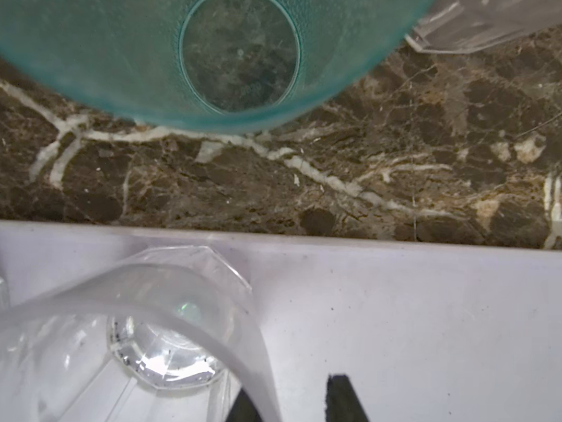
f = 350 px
In the direction the gripper is pointing, how far off is the tray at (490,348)?
Options: 10 millimetres | 19 millimetres | 35 millimetres | 63 millimetres
Answer:
63 millimetres
Sideways move to line up with the teal tumbler, please.
Options: 41 millimetres right | 41 millimetres left
Answer:
41 millimetres left
Where's the tray relative to the claw, left or right?
Options: right | left
Answer:
right
What is the remaining forward travel for the fingers to reach the teal tumbler?
Options: 104 millimetres | 202 millimetres
Answer:
104 millimetres
What's the image-vertical offset of the teal tumbler from the gripper's line in the wrist camera?
Options: 88 millimetres down | 88 millimetres up
Answer:
88 millimetres up
